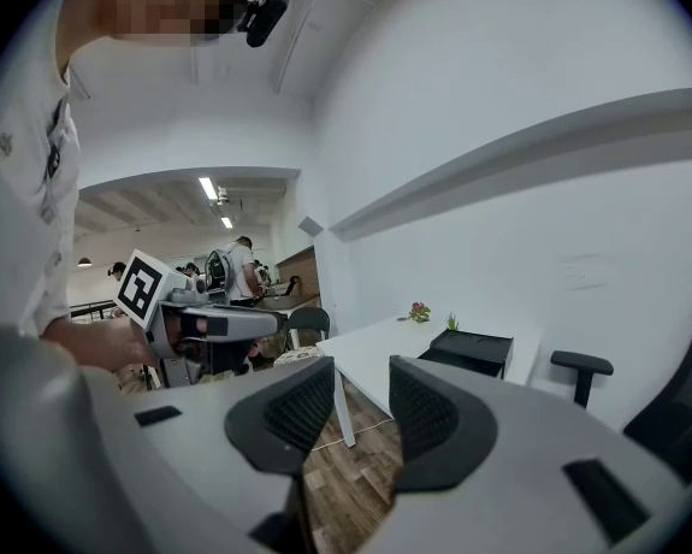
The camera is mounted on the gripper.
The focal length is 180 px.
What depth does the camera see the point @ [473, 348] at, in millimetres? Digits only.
459

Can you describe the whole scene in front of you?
I see a white-walled room with a wood-look floor and a white table holding a black tray-like object and some small plants. On the left, someone close by is holding a gripper device with a black-and-white square marker on it, and other people are in the background. The dark jaws of my own gripper are at the bottom of the view.

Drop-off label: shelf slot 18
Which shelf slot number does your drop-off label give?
Slot 18.

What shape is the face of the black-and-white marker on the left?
It is square.

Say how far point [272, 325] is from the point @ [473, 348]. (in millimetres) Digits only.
561

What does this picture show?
It shows an indoor workspace with a white table, chairs and several people, seen from behind a gripper's dark jaws.

